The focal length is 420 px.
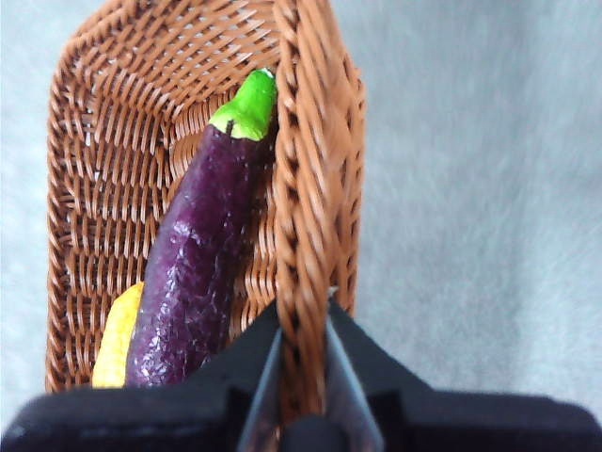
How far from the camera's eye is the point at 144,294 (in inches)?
7.51

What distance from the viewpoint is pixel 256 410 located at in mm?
84

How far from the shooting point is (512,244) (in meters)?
0.244

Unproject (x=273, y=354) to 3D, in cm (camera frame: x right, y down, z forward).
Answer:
(-0.8, 3.0, 9.7)

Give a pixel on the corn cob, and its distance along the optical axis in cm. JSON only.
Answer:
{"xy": [118, 339], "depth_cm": 21.0}

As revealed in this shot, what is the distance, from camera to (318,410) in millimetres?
108

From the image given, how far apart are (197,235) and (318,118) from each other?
10.1 cm

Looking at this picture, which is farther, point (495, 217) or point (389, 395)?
point (495, 217)

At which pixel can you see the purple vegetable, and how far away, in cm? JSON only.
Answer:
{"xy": [201, 254], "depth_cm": 18.9}

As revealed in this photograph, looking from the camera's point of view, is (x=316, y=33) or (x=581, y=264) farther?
(x=581, y=264)

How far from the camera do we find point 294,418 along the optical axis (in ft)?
0.353

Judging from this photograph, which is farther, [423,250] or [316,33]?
[423,250]

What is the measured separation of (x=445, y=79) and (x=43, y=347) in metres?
0.392

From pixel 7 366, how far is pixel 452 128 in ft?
1.415

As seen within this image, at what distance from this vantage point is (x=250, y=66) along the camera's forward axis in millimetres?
227

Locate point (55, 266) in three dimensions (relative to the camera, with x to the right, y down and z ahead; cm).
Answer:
(-14.0, 2.3, 23.5)

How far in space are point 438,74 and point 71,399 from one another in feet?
0.907

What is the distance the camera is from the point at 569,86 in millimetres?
245

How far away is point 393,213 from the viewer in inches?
10.69
